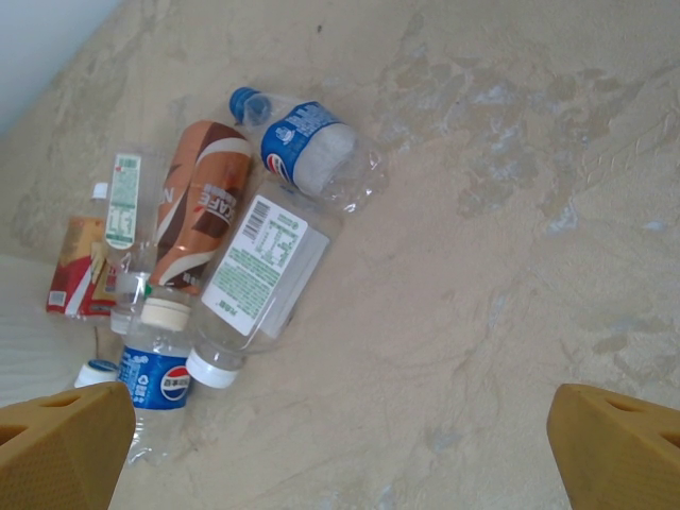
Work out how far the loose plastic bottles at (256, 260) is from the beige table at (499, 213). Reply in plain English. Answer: I get 0.173 meters.
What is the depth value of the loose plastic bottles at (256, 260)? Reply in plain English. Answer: About 0.305 meters from the camera.
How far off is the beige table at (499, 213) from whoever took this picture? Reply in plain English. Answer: Its depth is about 0.280 meters.
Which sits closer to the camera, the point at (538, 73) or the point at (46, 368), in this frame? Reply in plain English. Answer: The point at (538, 73) is the nearer one.
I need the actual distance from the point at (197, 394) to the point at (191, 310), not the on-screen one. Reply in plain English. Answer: It's about 0.093 meters.
